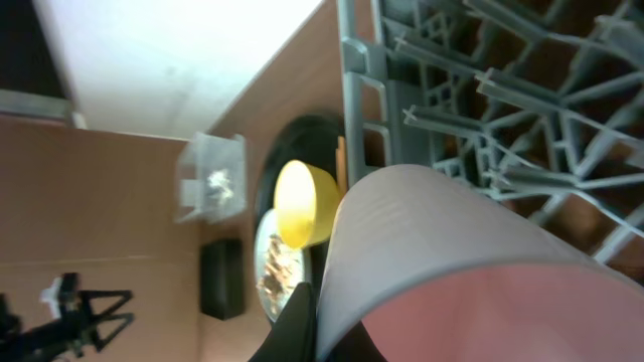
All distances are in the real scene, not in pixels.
pixel (43, 220) ↔ pixel (568, 84) distance - 121 cm.
depth reading for pixel (64, 74) - 73 cm.
pixel (43, 220) depth from viewpoint - 93 cm.
line length pixel (308, 207) to pixel (97, 248) - 89 cm.
pixel (308, 207) depth from viewpoint - 43 cm.
Euclidean distance pixel (134, 18) to pixel (64, 74) - 33 cm.
closest between pixel (97, 248) and pixel (134, 18) - Pixel (134, 18).
